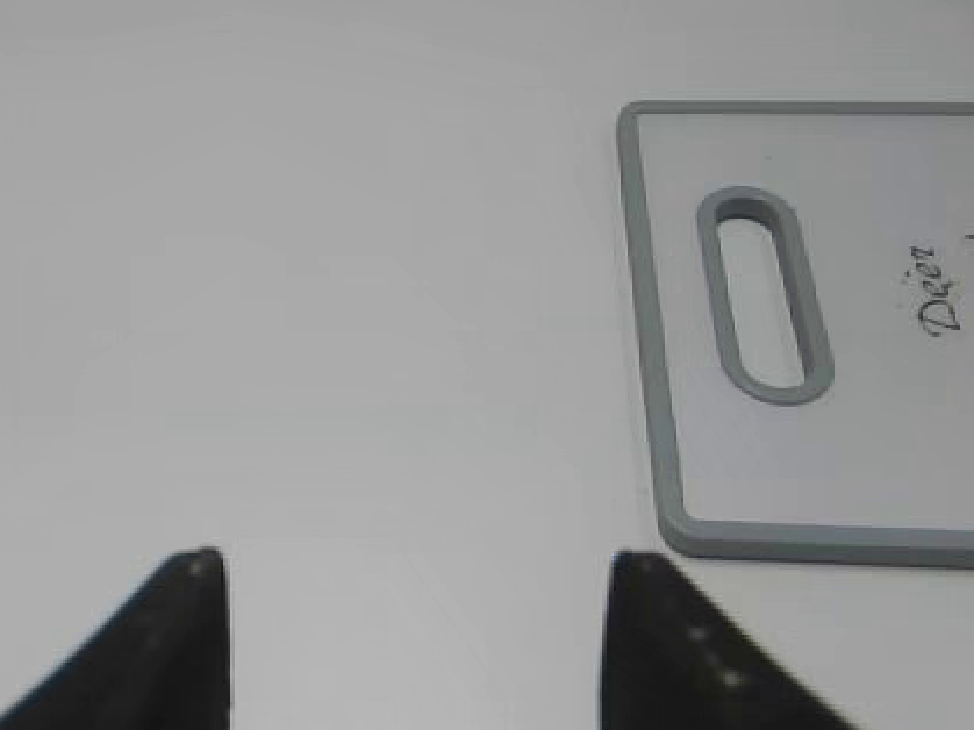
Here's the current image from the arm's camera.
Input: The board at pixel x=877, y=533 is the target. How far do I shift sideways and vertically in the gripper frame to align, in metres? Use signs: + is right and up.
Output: [+0.151, -0.116]
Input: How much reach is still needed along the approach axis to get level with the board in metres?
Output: 0.220
